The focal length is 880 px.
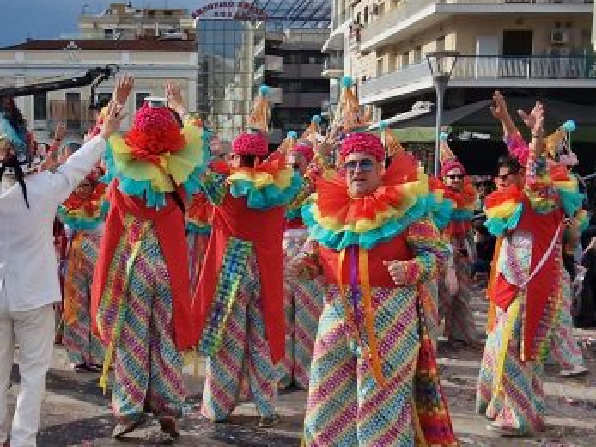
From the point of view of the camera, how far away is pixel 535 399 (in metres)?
5.94

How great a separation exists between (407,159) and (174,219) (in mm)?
1537

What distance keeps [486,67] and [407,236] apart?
2574 cm

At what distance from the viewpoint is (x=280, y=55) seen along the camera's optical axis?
6899cm

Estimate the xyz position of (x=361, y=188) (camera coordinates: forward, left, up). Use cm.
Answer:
(444, -30, 17)

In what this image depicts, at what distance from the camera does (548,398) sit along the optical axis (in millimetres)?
6957

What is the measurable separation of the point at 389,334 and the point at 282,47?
218 ft

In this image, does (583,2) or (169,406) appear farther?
(583,2)

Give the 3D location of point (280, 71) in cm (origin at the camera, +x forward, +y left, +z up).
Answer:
(6793, 155, 1152)

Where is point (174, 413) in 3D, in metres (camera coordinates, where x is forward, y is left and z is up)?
(5.40, 0.78, -1.19)

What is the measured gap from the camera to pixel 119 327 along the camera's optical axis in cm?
530

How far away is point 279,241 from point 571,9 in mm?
25893

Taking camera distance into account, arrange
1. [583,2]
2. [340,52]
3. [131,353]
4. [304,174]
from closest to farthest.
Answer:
1. [131,353]
2. [304,174]
3. [583,2]
4. [340,52]

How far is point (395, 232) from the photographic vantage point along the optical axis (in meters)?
4.42

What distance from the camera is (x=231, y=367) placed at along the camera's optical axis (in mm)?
5745

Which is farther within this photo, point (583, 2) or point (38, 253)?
point (583, 2)

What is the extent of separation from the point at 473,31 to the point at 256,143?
26378 millimetres

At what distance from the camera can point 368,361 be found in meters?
4.41

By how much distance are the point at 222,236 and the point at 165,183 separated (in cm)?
70

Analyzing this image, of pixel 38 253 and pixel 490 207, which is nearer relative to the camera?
pixel 38 253

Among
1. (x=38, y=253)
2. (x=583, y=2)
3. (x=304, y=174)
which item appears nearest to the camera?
(x=38, y=253)

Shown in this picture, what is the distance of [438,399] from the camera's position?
15.1 ft

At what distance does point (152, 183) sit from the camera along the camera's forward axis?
5207 mm
